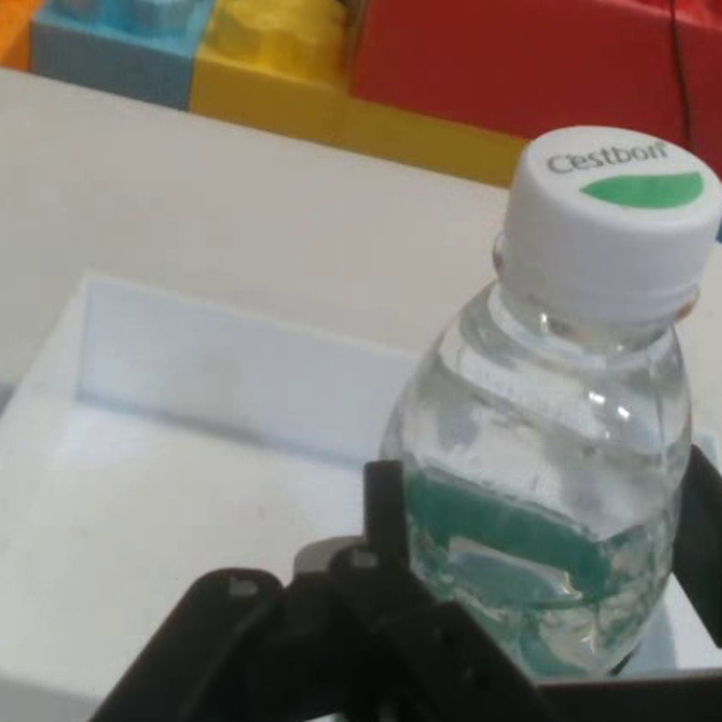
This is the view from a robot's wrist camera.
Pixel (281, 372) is 5 centimetres above the table.
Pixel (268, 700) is 26 centimetres above the table.
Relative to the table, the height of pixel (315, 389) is 5 centimetres.
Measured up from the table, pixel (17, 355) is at 0 centimetres.
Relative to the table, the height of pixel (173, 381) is 3 centimetres.
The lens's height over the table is 38 centimetres.
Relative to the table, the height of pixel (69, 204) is 0 centimetres.
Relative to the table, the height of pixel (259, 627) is 27 centimetres.
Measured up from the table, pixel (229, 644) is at 28 centimetres.
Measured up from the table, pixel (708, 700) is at 29 centimetres.
